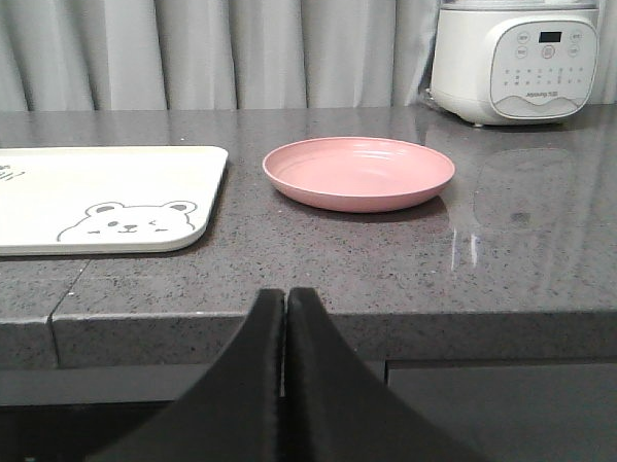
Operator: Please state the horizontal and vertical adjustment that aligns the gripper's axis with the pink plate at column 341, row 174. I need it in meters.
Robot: right 0.066 meters, then down 0.104 meters
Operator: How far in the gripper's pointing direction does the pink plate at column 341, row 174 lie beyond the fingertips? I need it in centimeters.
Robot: approximately 42.8 centimeters
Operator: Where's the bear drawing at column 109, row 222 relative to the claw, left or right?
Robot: left
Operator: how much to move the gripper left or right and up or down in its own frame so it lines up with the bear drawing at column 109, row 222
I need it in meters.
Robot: left 0.153 meters, then down 0.113 meters
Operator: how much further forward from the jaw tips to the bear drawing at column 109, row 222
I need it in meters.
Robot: approximately 0.319 meters
